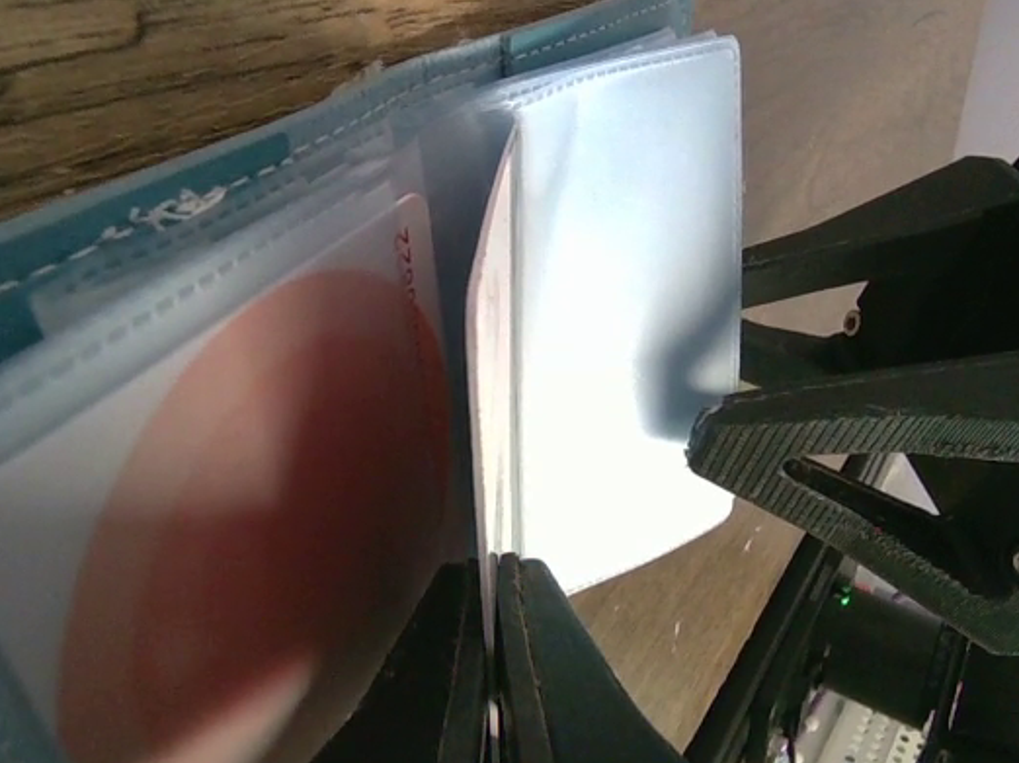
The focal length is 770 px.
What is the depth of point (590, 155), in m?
0.113
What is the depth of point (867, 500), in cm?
14.0
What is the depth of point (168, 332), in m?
0.073
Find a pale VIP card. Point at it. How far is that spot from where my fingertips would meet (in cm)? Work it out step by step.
Where the fingertips would meet: pixel (492, 605), depth ~ 9.5 cm
Pale VIP card: pixel (217, 543), depth ~ 8.1 cm
Forward = object depth - fingertip depth = 8.1 - 9.5 = -1.4 cm
Right of the fingertips ~ -3.0 cm
Down from the fingertips ~ -1.2 cm
Distance = sqrt(forward**2 + right**2 + down**2) = sqrt((-1.4)**2 + (-3.0)**2 + (-1.2)**2) = 3.5 cm
